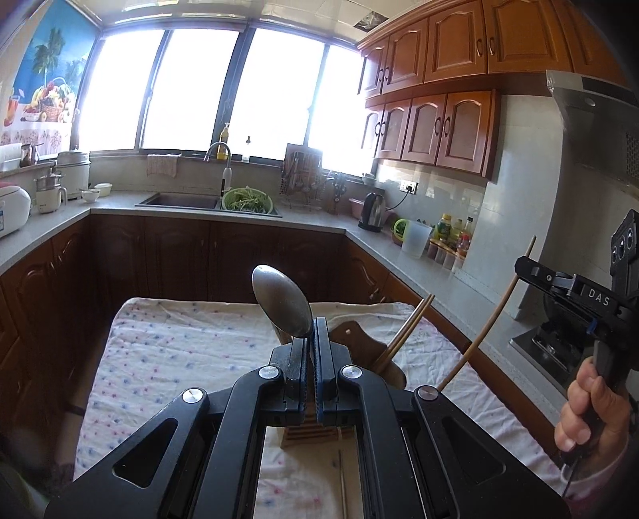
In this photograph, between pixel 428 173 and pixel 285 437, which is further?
pixel 428 173

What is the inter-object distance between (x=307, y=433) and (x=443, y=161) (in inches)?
46.81

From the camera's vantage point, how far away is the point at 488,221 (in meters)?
0.81

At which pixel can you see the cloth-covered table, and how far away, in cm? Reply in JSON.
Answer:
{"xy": [180, 351], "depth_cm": 38.9}

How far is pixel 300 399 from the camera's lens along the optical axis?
73 mm

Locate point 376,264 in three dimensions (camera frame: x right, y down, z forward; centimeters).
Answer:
(30.1, 1.1, 104.4)

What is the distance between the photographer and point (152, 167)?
1.35m

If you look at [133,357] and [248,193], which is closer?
[133,357]

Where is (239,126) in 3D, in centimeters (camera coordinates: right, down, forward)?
(-50.7, -100.7, 158.4)

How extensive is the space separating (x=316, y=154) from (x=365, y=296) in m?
1.04

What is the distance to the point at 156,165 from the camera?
1.35 metres

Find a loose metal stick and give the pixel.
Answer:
(342, 479)

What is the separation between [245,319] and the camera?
51.4 centimetres

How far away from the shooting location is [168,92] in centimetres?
132.3

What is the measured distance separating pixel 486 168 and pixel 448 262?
479 millimetres

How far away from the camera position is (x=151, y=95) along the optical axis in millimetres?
1281

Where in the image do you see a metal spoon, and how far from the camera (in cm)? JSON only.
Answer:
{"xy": [282, 302], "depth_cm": 9.9}

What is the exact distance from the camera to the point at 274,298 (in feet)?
0.33

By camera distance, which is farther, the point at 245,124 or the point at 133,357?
the point at 245,124

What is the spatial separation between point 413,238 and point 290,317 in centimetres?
110.7
